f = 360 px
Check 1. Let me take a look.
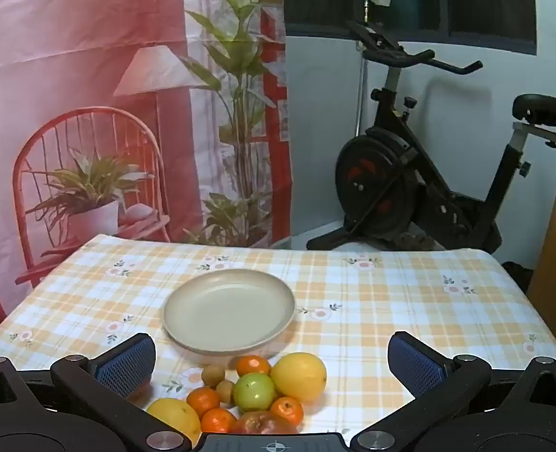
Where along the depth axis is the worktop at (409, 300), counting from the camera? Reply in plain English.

The camera is separated from the worktop at (409, 300) by 54.3 centimeters.

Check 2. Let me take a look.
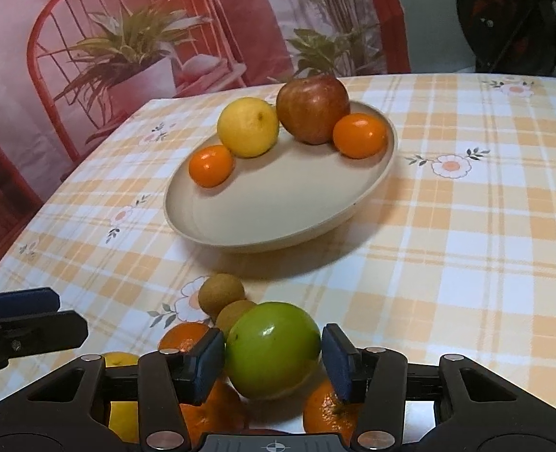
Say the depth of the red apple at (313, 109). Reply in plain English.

Seen from the camera, the red apple at (313, 109) lies at a depth of 28.4 centimeters.

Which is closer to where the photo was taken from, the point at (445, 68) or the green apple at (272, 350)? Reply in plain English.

The point at (445, 68) and the green apple at (272, 350) differ in depth, and the closer of them is the green apple at (272, 350).

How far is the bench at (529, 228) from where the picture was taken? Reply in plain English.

The picture puts the bench at (529, 228) at a depth of 18.9 centimeters.

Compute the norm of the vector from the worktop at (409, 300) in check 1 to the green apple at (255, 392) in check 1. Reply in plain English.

The direct distance between the worktop at (409, 300) in check 1 and the green apple at (255, 392) in check 1 works out to 30.7 centimeters.

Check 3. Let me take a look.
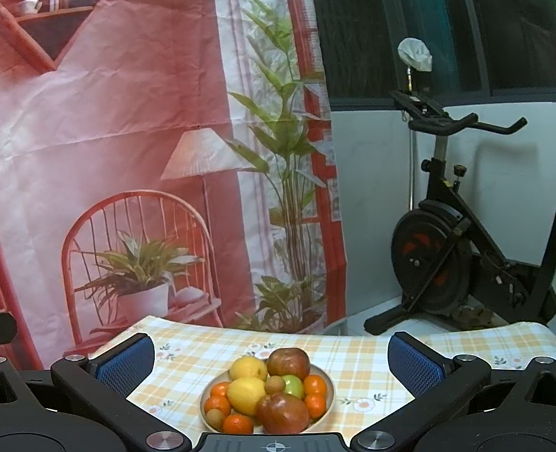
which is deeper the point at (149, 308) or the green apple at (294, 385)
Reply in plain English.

As for the point at (149, 308) and the green apple at (294, 385), the farther away is the point at (149, 308).

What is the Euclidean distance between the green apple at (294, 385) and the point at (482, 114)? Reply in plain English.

The distance separating the green apple at (294, 385) and the point at (482, 114) is roughly 144.9 centimeters.

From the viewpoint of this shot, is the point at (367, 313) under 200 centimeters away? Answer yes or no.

yes

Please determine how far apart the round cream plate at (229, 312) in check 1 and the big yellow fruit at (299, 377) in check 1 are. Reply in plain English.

The distance of the round cream plate at (229, 312) in check 1 from the big yellow fruit at (299, 377) in check 1 is about 20.0 centimeters.

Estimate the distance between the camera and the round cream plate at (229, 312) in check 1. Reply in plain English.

The distance from the camera to the round cream plate at (229, 312) in check 1 comes out to 53.2 centimeters.

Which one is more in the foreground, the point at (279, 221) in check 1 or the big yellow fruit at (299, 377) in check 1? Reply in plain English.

Checking the point at (279, 221) in check 1 against the big yellow fruit at (299, 377) in check 1, the one with less depth is the big yellow fruit at (299, 377) in check 1.

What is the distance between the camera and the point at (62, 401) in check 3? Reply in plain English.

The depth at the point at (62, 401) in check 3 is 7.2 centimeters.

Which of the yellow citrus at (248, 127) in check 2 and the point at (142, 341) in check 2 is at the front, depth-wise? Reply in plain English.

Comparing the yellow citrus at (248, 127) in check 2 with the point at (142, 341) in check 2, the nearer to the camera is the point at (142, 341) in check 2.

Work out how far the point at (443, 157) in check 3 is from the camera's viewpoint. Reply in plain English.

In camera coordinates, the point at (443, 157) in check 3 has a depth of 132.2 centimeters.

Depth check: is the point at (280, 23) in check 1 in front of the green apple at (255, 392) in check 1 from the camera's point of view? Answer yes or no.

no

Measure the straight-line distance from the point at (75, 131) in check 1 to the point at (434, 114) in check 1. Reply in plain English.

The vector from the point at (75, 131) in check 1 to the point at (434, 114) in check 1 has a length of 145.0 centimeters.

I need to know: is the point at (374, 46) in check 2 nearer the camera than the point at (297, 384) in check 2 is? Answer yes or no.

no

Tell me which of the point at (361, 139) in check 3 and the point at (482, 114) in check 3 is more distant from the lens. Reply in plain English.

Ranking the point at (361, 139) in check 3 and the point at (482, 114) in check 3 by depth, the farther comes out as the point at (361, 139) in check 3.

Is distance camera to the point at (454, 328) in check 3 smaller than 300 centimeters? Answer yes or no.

yes

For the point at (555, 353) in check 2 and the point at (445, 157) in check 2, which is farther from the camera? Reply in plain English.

Out of the point at (555, 353) in check 2 and the point at (445, 157) in check 2, the one further from the camera is the point at (445, 157) in check 2.

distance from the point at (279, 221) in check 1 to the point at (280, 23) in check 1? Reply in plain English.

The estimated distance from the point at (280, 23) in check 1 to the point at (279, 221) in check 1 is 71.6 centimeters.

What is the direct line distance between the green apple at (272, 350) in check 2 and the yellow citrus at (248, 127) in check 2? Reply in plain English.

Straight-line distance, the green apple at (272, 350) in check 2 to the yellow citrus at (248, 127) in check 2: 22.3 centimeters.

